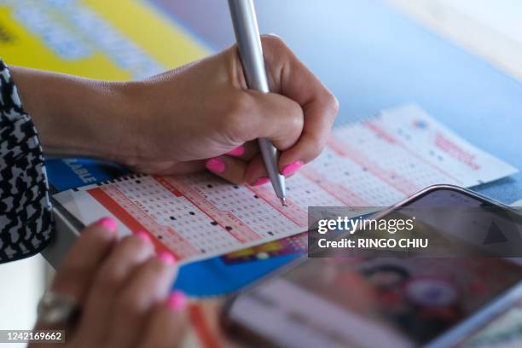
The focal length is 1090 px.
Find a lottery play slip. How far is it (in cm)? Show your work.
Position in the image: (324, 181)
Opposite edges: (82, 222), (512, 167)
Span in pixels = sqrt((512 - 82)^2 + (222 - 167)^2) = 434 px
Real span: about 19.9 cm
Distance from the camera = focal length * real span / span in pixels = 1090 * 19.9 / 434 = 50.0 cm
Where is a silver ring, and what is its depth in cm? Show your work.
Position in the image: (57, 309)
Opposite edges: (37, 310), (78, 309)
Span in pixels = sqrt((78 - 37)^2 + (310 - 309)^2) = 41 px
Real span: about 1.6 cm
Distance from the camera = focal length * real span / span in pixels = 1090 * 1.6 / 41 = 42.5 cm
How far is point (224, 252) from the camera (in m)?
0.45
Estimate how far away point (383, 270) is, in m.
0.43
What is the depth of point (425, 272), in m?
0.43
